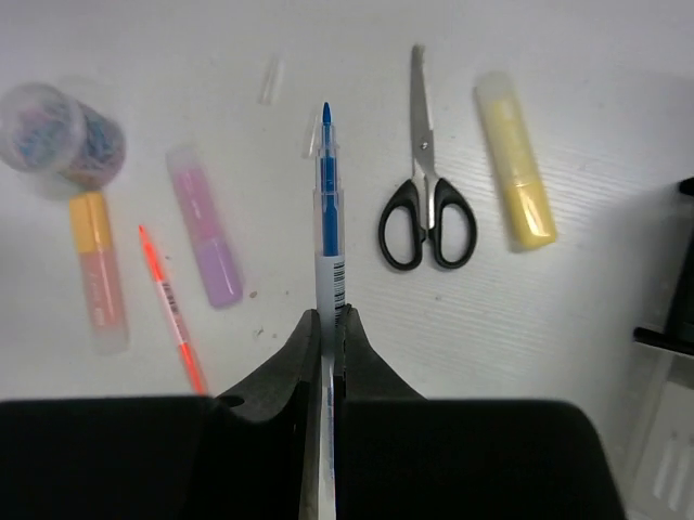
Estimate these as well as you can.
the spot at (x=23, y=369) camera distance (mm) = 320
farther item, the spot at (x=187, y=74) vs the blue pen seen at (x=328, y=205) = spot at (x=187, y=74)
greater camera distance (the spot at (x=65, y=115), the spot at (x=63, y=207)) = spot at (x=63, y=207)
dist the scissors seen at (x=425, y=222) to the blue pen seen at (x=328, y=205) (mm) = 170
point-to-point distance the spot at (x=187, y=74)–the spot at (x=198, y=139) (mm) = 50
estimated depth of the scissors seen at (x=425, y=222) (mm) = 289
